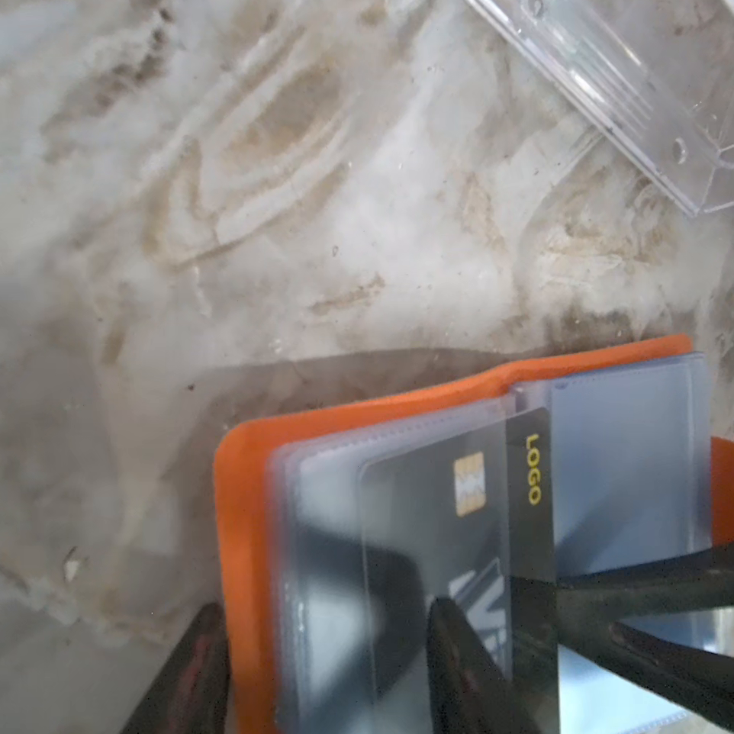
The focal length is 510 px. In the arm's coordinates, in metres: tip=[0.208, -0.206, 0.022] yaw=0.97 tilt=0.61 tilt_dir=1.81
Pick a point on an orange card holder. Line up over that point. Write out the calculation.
Orange card holder: at (240, 498)
Going straight down, the gripper lands at: (324, 641)
Offset right in the picture: about -0.013 m
Offset up in the picture: about 0.024 m
Picture right, in the arm's axes = (cos(yaw), sin(yaw)) = (cos(0.97), sin(0.97)) = (0.565, 0.825)
Picture up, in the arm's axes = (-sin(yaw), cos(yaw)) = (-0.825, 0.565)
Move = offset right * picture right + offset up * picture up = -0.013 * (0.565, 0.825) + 0.024 * (-0.825, 0.565) = (-0.027, 0.003) m
Goal = tip + move = (0.208, -0.206) + (-0.027, 0.003) = (0.181, -0.203) m
Length of the move = sqrt((-0.027)^2 + 0.003^2) = 0.027 m
Lined up before moving (within 0.02 m)? 0.027 >= 0.02, so no
